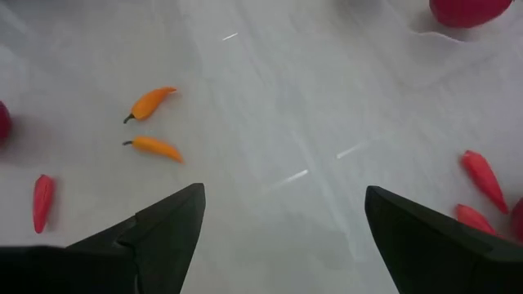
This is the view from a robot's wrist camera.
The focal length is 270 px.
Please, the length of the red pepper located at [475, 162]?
approx. 6.2 cm
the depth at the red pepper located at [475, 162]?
approx. 23.7 cm
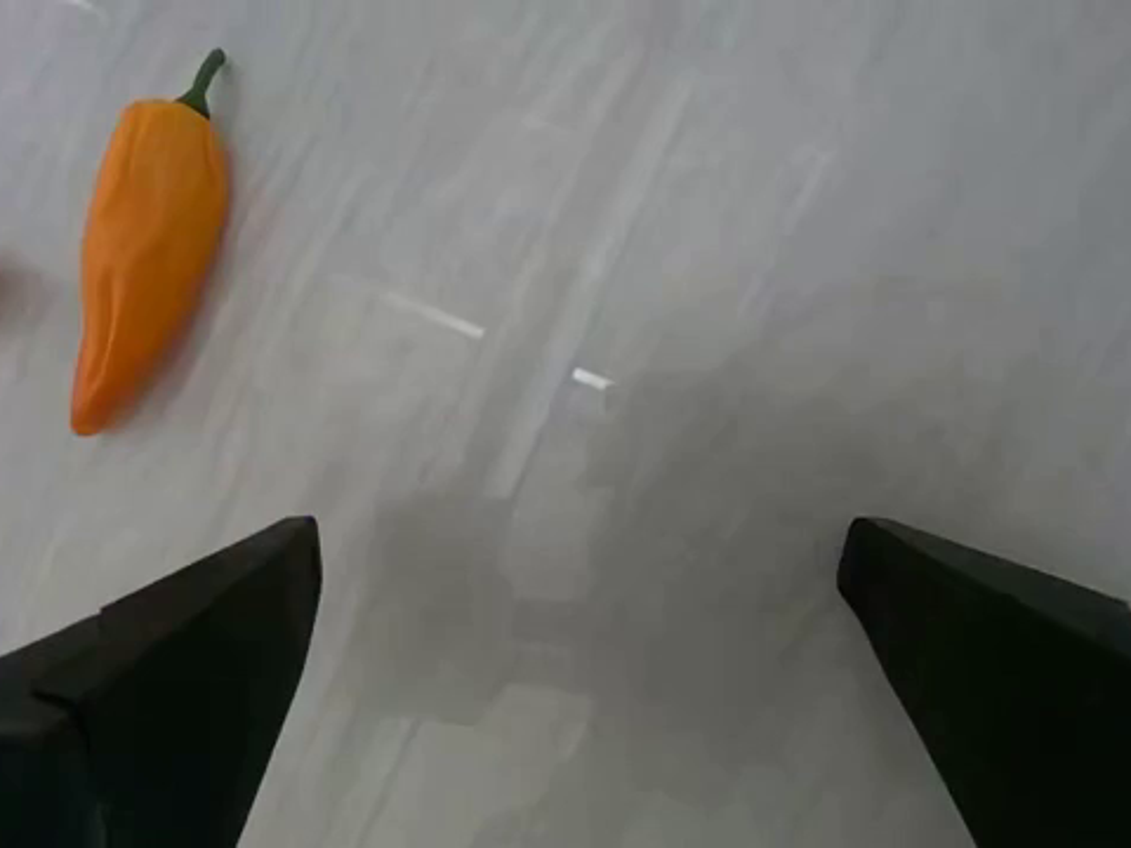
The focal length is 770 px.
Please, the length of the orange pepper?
approx. 5.8 cm
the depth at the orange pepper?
approx. 12.1 cm
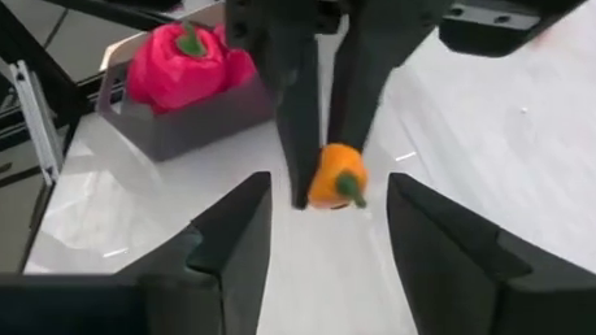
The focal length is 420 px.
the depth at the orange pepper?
approx. 12.3 cm
